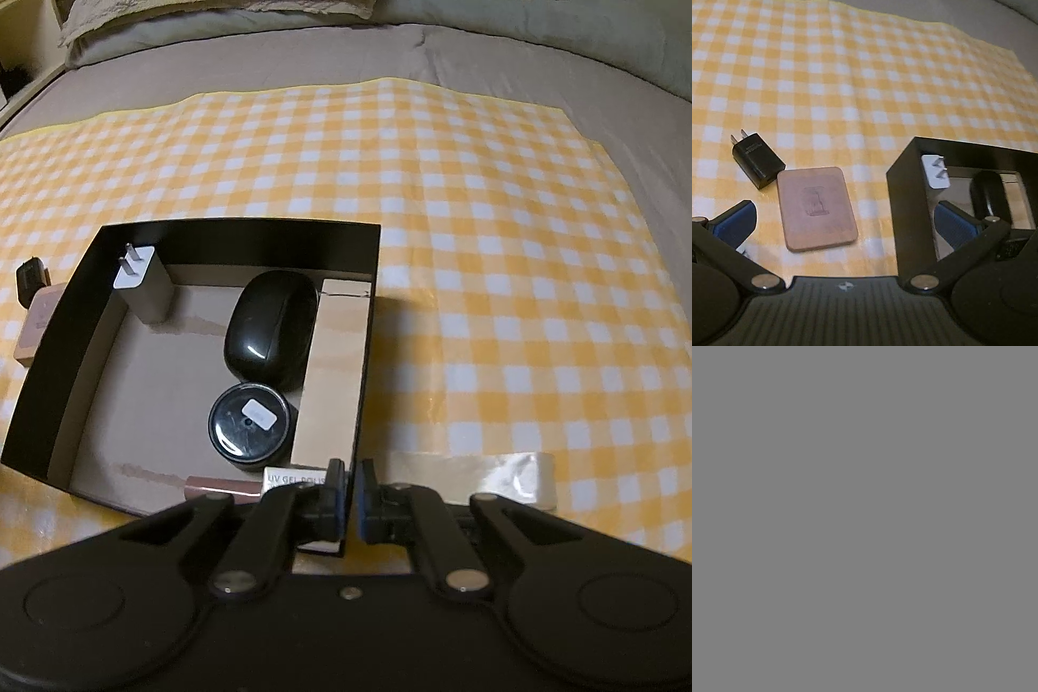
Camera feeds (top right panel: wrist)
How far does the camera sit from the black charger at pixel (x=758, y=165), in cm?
23.3 centimetres

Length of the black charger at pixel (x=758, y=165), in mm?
50 millimetres

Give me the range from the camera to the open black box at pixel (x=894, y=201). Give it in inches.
10.3 inches

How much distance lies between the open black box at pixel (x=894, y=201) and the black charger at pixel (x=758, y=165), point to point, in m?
0.136 metres

